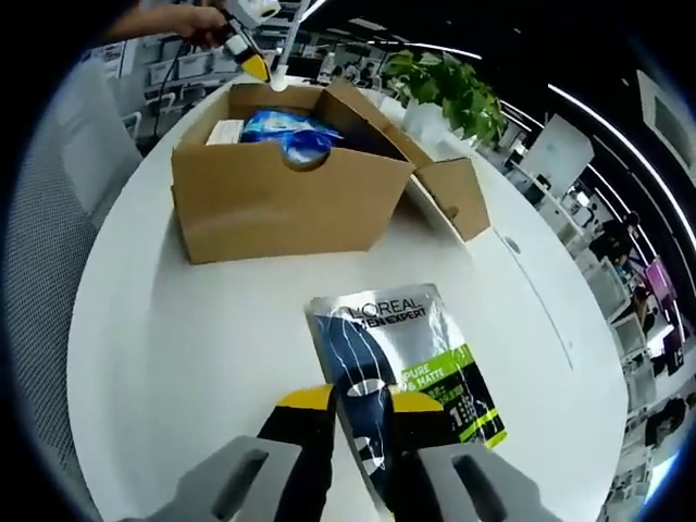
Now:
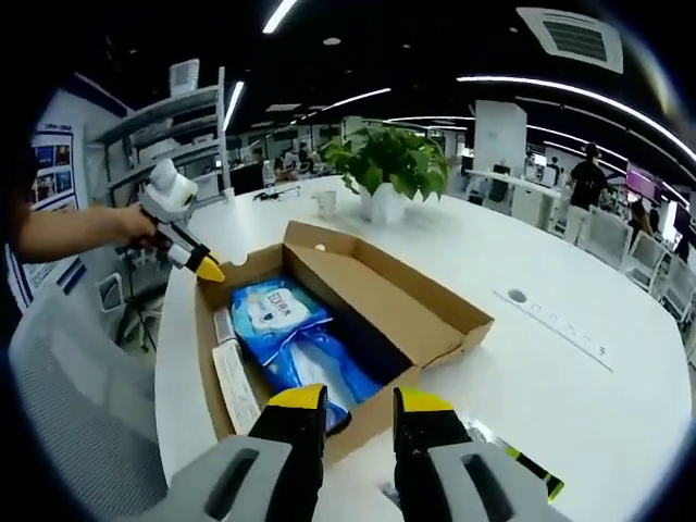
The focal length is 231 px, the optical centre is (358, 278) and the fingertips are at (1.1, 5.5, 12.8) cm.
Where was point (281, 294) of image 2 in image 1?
[301, 123]
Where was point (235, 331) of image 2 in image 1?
[243, 130]
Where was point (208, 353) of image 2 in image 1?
[208, 127]
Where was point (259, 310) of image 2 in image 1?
[275, 124]
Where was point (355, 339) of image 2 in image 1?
[359, 147]
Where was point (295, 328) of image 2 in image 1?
[304, 130]
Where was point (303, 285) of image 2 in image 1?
[327, 123]
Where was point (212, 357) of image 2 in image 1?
[213, 128]
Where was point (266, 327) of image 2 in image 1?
[276, 129]
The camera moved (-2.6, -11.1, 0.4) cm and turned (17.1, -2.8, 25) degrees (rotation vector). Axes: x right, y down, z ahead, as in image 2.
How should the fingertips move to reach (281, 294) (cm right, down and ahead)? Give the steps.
Same point in image 1: (301, 123)
Lens distortion: too large to triangulate
Estimated depth ≈ 32.7 cm
Right of the camera ≈ -11.4 cm
Down from the camera ≈ 2.3 cm
From the fingertips = (right, down, depth) - fingertips = (-11.4, 2.3, 32.7) - (1.1, 5.5, 12.8) = (-12.5, -3.2, 19.9) cm
Between the fingers? no
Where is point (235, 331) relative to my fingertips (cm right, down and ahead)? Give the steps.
Same point in image 1: (243, 130)
Lens distortion: too large to triangulate
Estimated depth ≈ 27.0 cm
Right of the camera ≈ -16.4 cm
Down from the camera ≈ 7.0 cm
From the fingertips = (right, down, depth) - fingertips = (-16.4, 7.0, 27.0) - (1.1, 5.5, 12.8) = (-17.5, 1.5, 14.2) cm
Between the fingers? no
